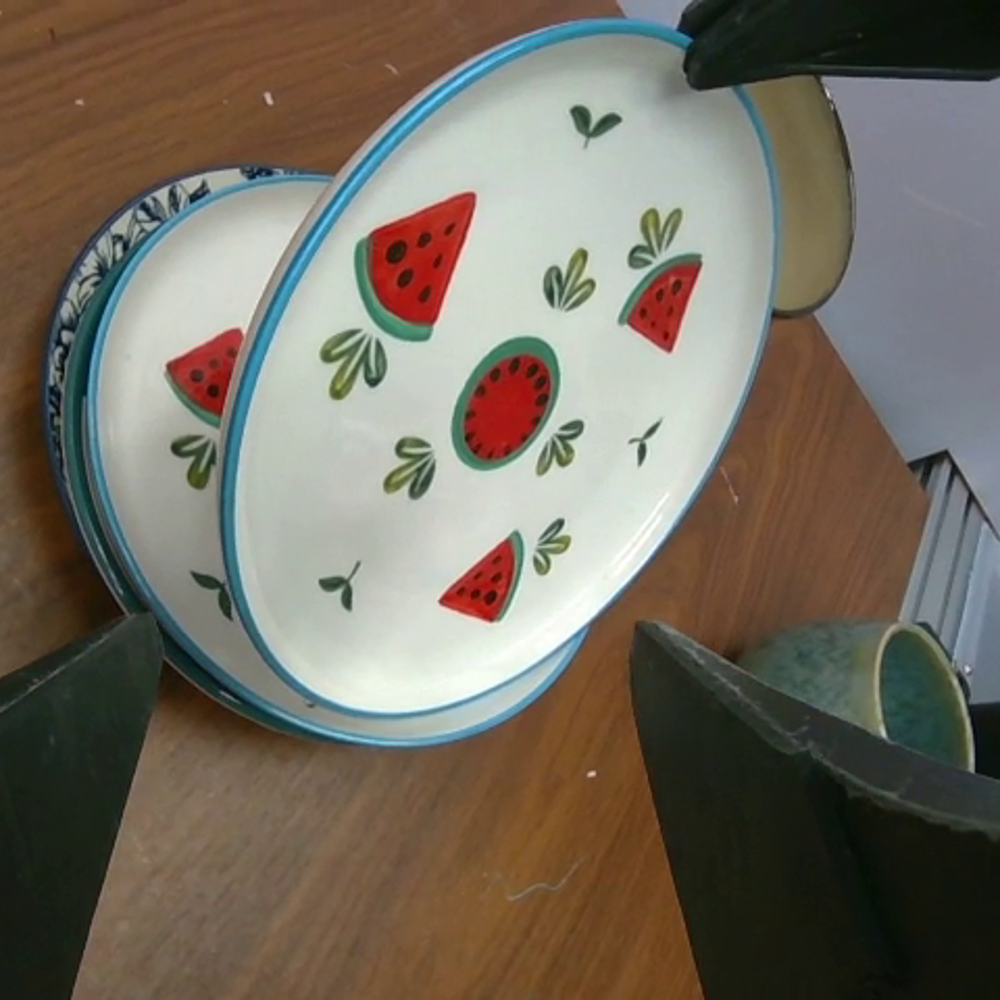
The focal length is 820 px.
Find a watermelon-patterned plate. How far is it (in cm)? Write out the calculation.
Location: (503, 348)
Edges: (295, 685), (680, 69)
Span in pixels = sqrt((680 - 295)^2 + (685 - 69)^2) = 726 px
True span ≈ 18.8 cm
Distance = focal length * true span / span in pixels = 820 * 18.8 / 726 = 21.2 cm
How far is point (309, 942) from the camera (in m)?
0.263
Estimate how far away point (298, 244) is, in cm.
16.5
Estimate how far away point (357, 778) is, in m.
0.289
